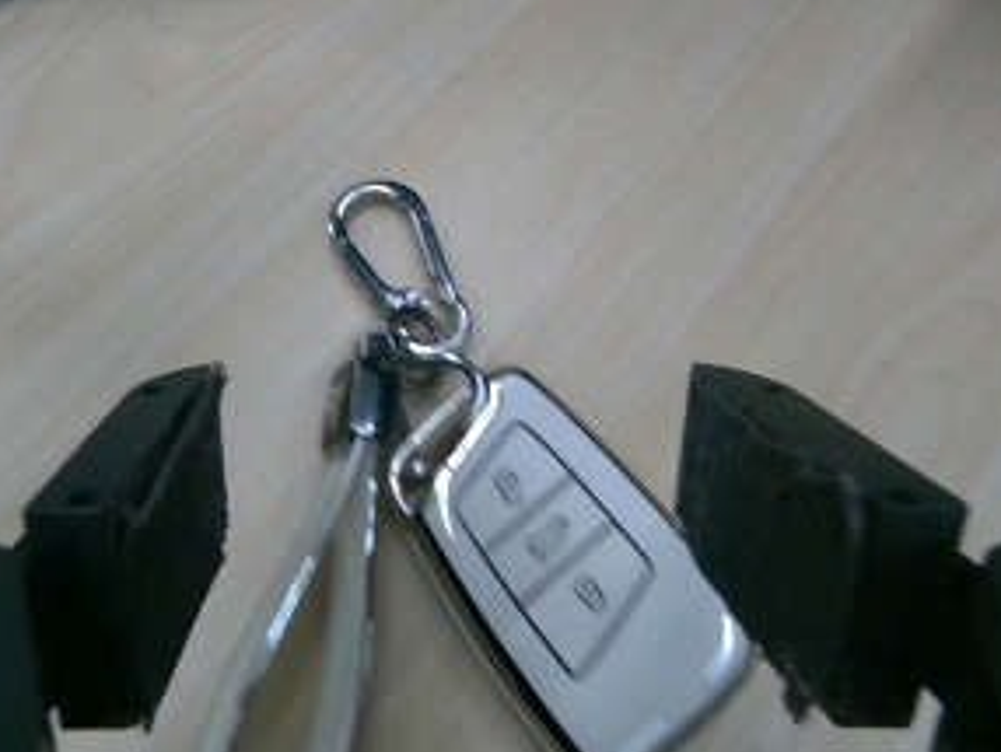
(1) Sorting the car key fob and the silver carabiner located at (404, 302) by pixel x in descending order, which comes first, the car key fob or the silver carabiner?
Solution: the car key fob
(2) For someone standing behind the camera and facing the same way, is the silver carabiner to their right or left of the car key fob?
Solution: left
